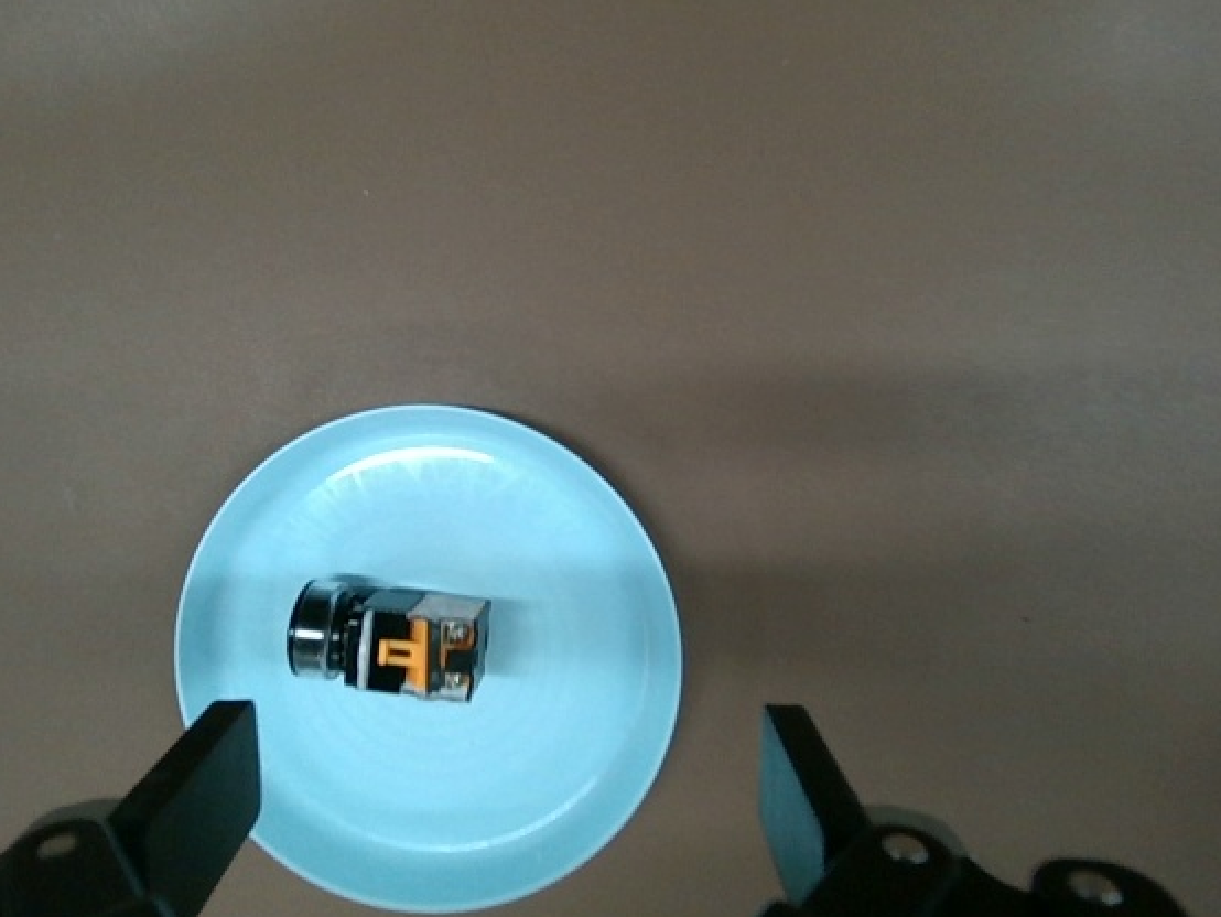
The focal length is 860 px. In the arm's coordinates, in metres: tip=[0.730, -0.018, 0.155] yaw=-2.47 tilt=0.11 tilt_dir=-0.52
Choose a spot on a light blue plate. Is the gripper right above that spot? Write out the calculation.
Light blue plate: pixel (578, 549)
Spot straight below the gripper: (553, 600)
Error right in the image ≈ 0.010 m
Error up in the image ≈ 0.019 m
Image right, in the arm's axes = (cos(yaw), sin(yaw)) = (cos(-2.47), sin(-2.47)) = (-0.783, -0.622)
Image up, in the arm's axes = (-sin(yaw), cos(yaw)) = (0.622, -0.783)
Move = error right × image right + error up × image up = 0.010 × (-0.783, -0.622) + 0.019 × (0.622, -0.783) = (0.004, -0.021) m
Goal = tip + move = (0.730, -0.018) + (0.004, -0.021) = (0.734, -0.039) m
Length of the move = √(0.004² + (-0.021)²) = 0.021 m
Lined up (within 0.02 m)? 0.021 ≥ 0.02, so no
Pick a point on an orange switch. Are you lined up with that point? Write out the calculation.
Orange switch: pixel (389, 651)
Spot straight below the gripper: (553, 600)
Error right in the image ≈ -0.054 m
Error up in the image ≈ -0.010 m
Image right, in the arm's axes = (cos(yaw), sin(yaw)) = (cos(-2.47), sin(-2.47)) = (-0.783, -0.622)
Image up, in the arm's axes = (-sin(yaw), cos(yaw)) = (0.622, -0.783)
Move = error right × image right + error up × image up = -0.054 × (-0.783, -0.622) + (-0.010) × (0.622, -0.783) = (0.036, 0.041) m
Goal = tip + move = (0.730, -0.018) + (0.036, 0.041) = (0.766, 0.023) m
Length of the move = √(0.036² + 0.041²) = 0.055 m
Lined up (within 0.02 m)? 0.055 ≥ 0.02, so no
